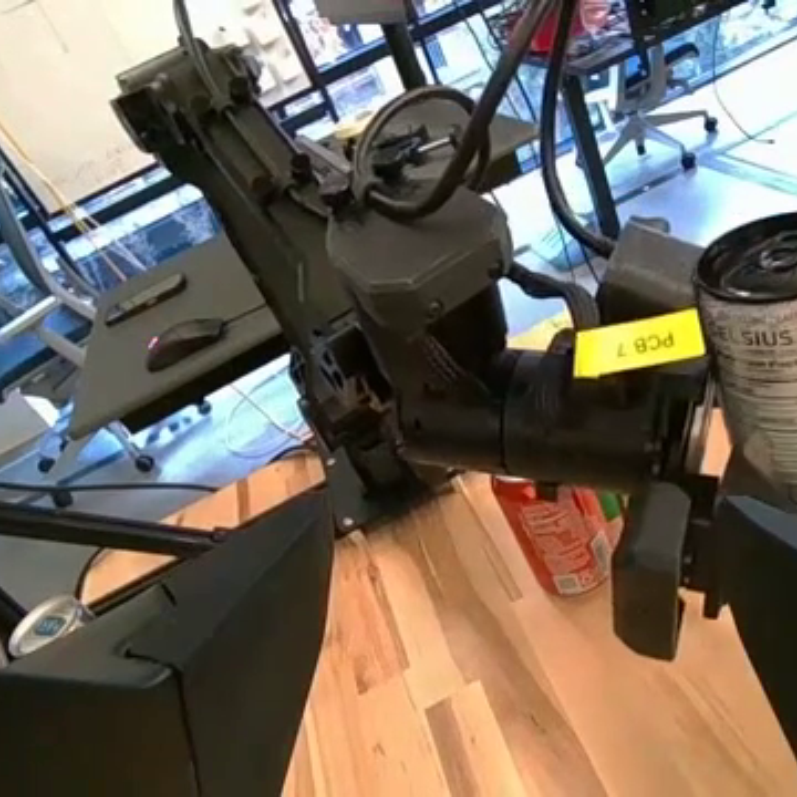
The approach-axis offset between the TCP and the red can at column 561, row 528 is 13.1 inches.
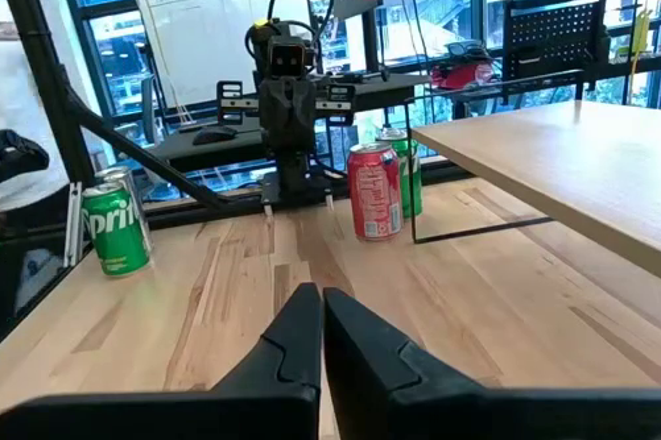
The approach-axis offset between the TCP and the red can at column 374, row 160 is 16.9 inches.
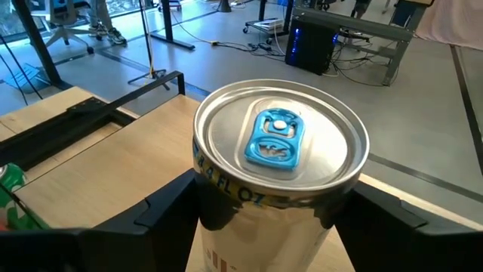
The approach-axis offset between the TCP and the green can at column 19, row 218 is 4.2 inches.
